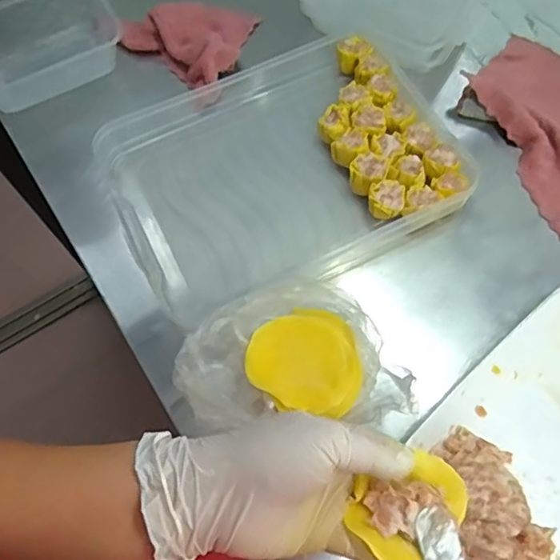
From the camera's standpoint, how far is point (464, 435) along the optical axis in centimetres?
43.8

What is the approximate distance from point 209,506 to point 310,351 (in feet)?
0.570

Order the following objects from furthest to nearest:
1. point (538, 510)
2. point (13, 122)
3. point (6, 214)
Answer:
point (6, 214), point (13, 122), point (538, 510)

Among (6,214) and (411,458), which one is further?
(6,214)

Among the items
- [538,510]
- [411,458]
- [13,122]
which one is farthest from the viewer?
[13,122]

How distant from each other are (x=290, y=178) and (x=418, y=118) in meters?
0.139

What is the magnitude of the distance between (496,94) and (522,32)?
0.136 metres

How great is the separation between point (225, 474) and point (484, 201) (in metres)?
0.396

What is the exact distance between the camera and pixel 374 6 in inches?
24.96

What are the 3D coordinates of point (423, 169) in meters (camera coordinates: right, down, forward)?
(0.136, -0.105, 0.529)

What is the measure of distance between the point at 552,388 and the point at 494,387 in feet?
0.170

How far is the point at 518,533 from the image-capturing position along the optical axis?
376mm

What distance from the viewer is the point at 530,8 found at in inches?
26.46

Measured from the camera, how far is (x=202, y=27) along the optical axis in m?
0.625

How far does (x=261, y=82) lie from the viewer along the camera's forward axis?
0.598 m

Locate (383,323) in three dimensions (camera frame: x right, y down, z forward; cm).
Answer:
(9.2, 3.9, 49.9)

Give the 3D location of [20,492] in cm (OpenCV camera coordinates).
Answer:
(-12.6, 10.3, 27.2)

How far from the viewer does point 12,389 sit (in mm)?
1347

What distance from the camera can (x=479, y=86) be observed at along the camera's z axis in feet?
1.930

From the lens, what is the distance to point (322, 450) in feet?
0.932

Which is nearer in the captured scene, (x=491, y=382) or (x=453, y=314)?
(x=491, y=382)

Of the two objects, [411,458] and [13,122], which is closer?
[411,458]

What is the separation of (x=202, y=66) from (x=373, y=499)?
1.501ft
